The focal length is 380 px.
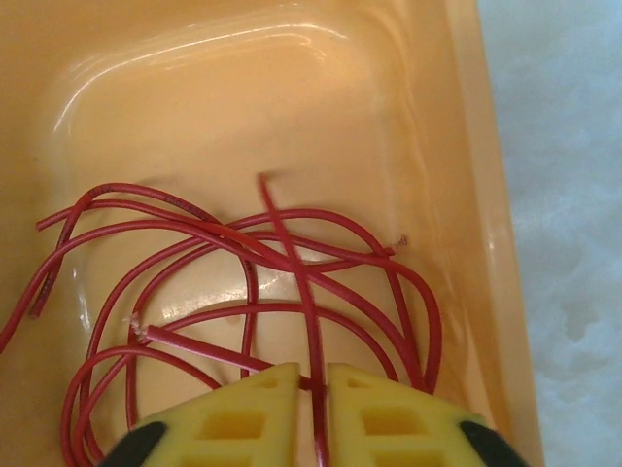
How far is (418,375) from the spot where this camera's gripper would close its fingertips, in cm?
4.8

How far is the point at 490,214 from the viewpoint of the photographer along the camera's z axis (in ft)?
0.231

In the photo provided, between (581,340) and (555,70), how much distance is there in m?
0.092

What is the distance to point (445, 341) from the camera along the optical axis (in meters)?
0.123

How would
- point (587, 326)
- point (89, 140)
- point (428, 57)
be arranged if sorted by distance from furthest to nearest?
point (89, 140), point (587, 326), point (428, 57)

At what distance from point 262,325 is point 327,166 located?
2.47 inches

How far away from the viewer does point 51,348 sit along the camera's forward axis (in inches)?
5.70

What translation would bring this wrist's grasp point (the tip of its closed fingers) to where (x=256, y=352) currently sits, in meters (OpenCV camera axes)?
(-0.021, 0.008, 0.050)

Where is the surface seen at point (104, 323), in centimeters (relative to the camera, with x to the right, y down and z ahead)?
(-8.0, 3.3, 14.7)

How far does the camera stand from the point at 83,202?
5.65 inches

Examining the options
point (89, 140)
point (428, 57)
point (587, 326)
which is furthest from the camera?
point (89, 140)

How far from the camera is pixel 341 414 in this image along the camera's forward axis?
67mm

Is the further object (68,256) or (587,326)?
(68,256)

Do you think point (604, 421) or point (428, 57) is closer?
point (428, 57)

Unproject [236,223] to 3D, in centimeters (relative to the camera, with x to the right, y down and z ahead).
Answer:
(-2.7, -0.5, 13.9)

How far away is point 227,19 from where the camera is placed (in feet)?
0.442

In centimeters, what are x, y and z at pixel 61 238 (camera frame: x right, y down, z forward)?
(-9.5, 0.0, 14.5)

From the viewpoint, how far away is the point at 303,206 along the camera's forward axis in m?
0.138

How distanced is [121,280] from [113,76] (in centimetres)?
7.9

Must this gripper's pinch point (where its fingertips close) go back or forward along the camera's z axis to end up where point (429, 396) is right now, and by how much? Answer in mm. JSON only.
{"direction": "back", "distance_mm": 20}

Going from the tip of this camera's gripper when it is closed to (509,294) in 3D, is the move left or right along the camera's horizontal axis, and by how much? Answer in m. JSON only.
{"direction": "right", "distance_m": 0.036}

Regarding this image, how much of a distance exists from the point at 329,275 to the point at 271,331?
0.030 m

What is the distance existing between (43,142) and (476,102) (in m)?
0.157

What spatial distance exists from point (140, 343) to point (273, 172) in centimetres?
8.4

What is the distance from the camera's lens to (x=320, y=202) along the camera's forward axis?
137 millimetres

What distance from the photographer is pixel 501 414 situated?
0.250 feet
